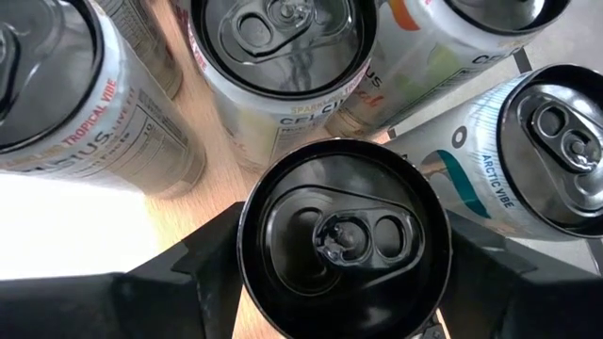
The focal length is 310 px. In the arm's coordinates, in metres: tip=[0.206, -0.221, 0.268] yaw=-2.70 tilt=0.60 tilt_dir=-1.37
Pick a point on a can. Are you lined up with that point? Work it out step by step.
Can: at (344, 236)
Spot straight below the gripper: (329, 221)
Offset right in the picture ~ -0.005 m, ignoring height (the point only appears right of the landing spot because of the viewpoint)
Offset up in the picture ~ -0.005 m
Picture right, in the arm's axes = (cos(yaw), sin(yaw)) = (cos(-2.70), sin(-2.70)) = (-0.904, -0.427)
Picture up, in the arm's axes = (-sin(yaw), cos(yaw)) = (0.427, -0.904)
Move = offset right * picture right + offset up * picture up = -0.005 * (-0.904, -0.427) + (-0.005) * (0.427, -0.904) = (0.002, 0.007) m
New position = tip + move = (0.206, -0.221) + (0.002, 0.007) = (0.208, -0.214) m
Distance to move = sqrt(0.002**2 + 0.007**2) = 0.007 m
Lined up (within 0.02 m)? 0.007 < 0.02, so yes
